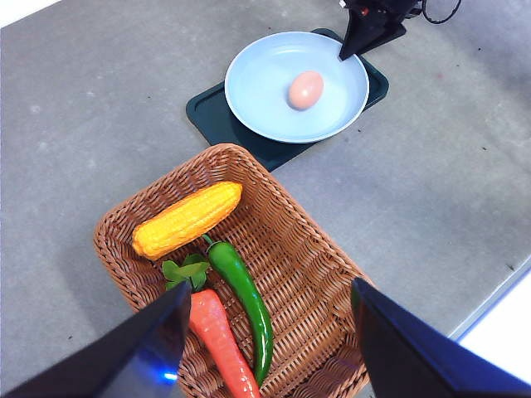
How much jaw opening does the pinkish-brown egg near (304, 89) require (cm)?

Approx. 6.0 cm.

gripper aperture needed for the yellow corn cob near (187, 220) (cm)?

Approx. 4.7 cm.

Which one is more in the foreground, the light-blue plate near (257, 91) or the wicker basket near (316, 249)?

The wicker basket.

Farther one, the green pepper near (246, 303) or the pinkish-brown egg near (304, 89)?

The pinkish-brown egg.

Tell me the distance between the camera and the orange-red carrot near (216, 339). (Unit: cm)

Approx. 37.3 cm.

What's the as-the-crow-flies distance from the black tray near (208, 120) to the wicker basket near (316, 249) (cm)?

Approx. 26.1 cm.

Given the yellow corn cob near (187, 220) and the black tray near (208, 120), return the one farther from the camera.

The black tray.

